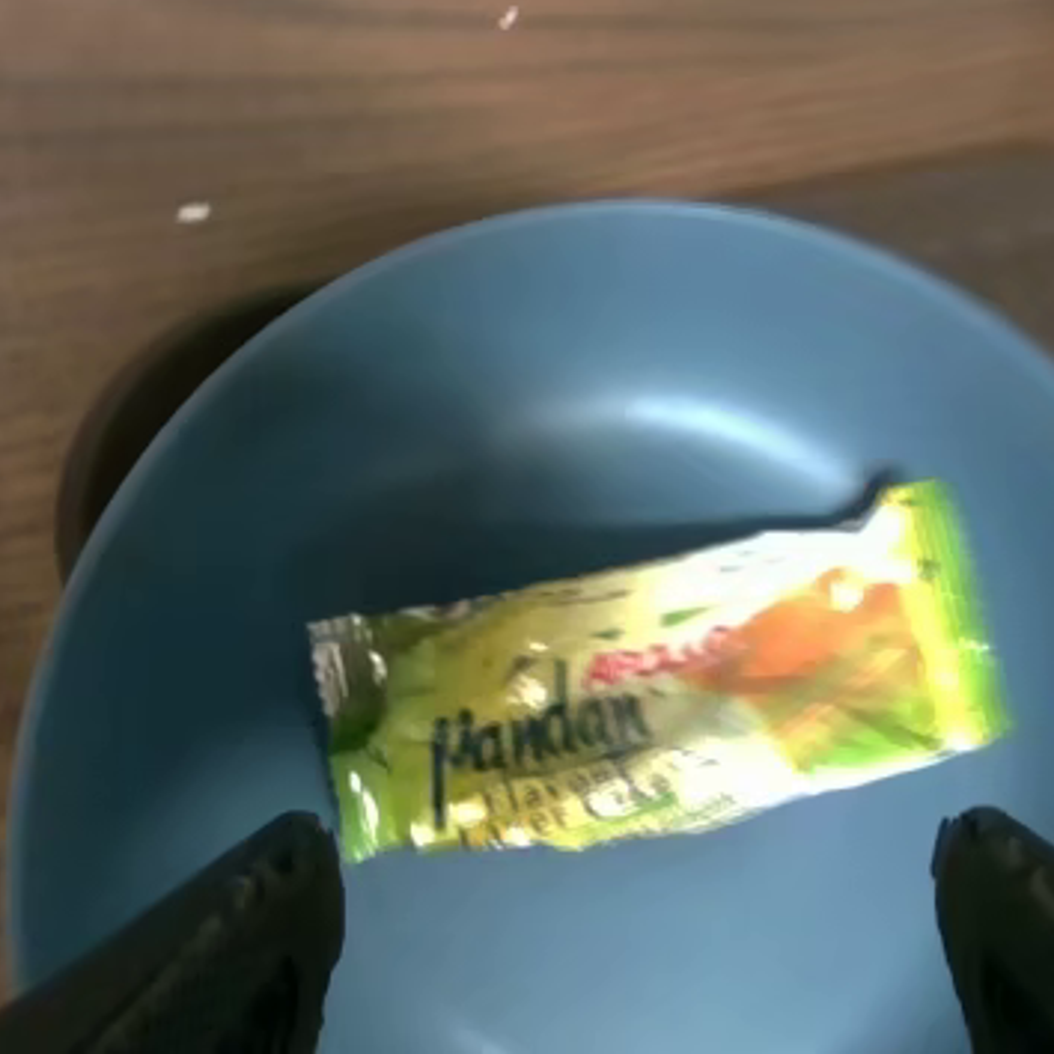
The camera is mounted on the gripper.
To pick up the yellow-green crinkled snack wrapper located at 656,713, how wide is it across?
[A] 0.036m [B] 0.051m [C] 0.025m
B
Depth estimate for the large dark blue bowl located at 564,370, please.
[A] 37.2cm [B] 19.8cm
B
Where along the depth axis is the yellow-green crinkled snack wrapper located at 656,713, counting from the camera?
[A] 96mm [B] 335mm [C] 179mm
C
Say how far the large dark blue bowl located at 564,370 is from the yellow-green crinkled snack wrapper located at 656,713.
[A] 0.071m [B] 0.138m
A
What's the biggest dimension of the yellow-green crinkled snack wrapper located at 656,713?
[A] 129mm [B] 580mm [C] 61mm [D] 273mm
A
